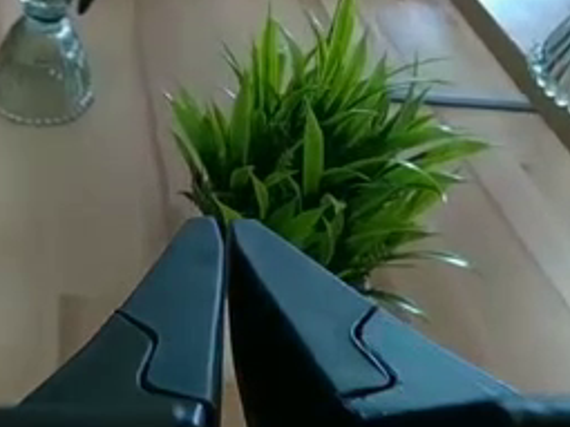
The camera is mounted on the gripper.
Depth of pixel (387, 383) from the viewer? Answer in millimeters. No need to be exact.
Looks like 65 millimeters.
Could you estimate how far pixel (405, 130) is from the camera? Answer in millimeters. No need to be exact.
Its depth is about 270 millimeters.
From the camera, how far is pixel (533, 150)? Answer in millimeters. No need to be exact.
I'd say 544 millimeters.
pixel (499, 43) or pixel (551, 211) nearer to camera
Pixel (499, 43) is the nearer one.
